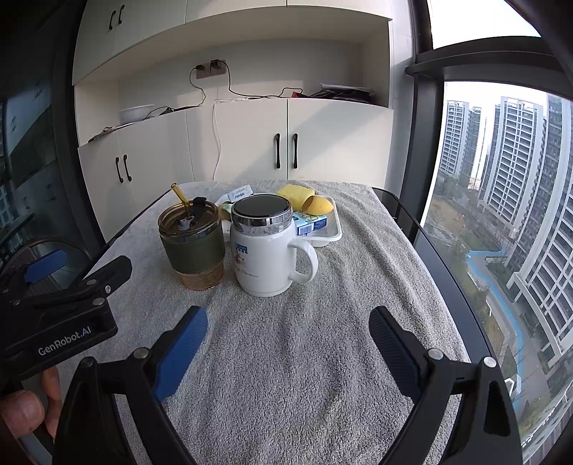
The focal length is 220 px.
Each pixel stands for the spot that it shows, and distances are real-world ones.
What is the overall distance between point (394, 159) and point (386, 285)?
61.6 cm

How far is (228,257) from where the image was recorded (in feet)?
1.217

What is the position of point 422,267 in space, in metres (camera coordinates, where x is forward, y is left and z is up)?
(0.343, -0.246, -0.034)

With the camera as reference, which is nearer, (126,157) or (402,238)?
(402,238)

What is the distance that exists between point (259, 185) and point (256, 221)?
0.463m

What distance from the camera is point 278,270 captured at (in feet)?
0.901

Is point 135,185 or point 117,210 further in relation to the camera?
point 117,210

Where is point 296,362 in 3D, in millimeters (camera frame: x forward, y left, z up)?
(216, -10, -124)

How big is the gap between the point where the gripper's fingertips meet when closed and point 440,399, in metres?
0.098

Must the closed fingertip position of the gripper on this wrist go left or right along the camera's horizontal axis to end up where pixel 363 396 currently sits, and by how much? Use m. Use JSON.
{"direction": "right", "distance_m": 0.078}

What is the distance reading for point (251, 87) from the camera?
910 millimetres

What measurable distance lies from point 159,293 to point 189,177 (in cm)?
65.4

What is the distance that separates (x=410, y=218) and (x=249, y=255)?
0.460 meters

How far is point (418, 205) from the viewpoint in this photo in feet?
2.414

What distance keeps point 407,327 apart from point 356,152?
0.659 meters

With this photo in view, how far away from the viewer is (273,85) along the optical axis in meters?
0.904

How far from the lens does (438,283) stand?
1.032ft

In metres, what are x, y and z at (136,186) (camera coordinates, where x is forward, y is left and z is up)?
(0.821, 0.702, 0.291)

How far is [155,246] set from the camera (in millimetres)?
396

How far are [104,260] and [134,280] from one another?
0.140m

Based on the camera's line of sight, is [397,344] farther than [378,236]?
No

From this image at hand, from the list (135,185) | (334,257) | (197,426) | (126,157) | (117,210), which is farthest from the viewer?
(117,210)

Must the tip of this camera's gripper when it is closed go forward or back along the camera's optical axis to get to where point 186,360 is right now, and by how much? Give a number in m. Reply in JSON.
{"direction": "back", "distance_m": 0.046}

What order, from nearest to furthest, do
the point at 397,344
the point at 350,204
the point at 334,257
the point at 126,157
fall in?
the point at 397,344 < the point at 334,257 < the point at 350,204 < the point at 126,157

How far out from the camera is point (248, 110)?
64.8 centimetres

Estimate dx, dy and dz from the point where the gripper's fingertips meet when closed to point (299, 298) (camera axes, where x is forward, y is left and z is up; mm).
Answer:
(160, -16, -31)

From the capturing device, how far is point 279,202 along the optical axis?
270mm
